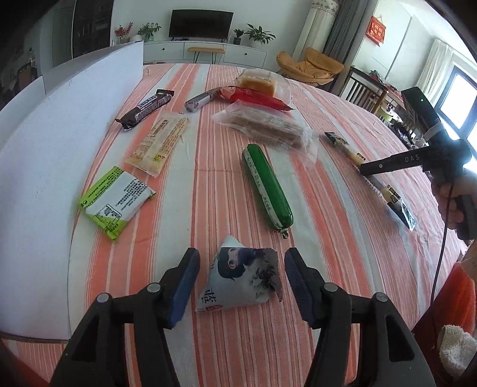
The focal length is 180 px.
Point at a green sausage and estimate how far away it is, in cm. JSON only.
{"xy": [267, 186], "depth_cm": 15.5}
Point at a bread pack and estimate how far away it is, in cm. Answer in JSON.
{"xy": [259, 85], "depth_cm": 27.4}
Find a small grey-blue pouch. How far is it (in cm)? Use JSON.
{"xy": [243, 283], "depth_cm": 10.2}
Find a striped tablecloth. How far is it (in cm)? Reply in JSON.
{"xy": [343, 238], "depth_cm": 16.2}
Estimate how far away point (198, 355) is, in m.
0.084
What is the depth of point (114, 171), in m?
0.133
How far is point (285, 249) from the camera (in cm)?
14.3
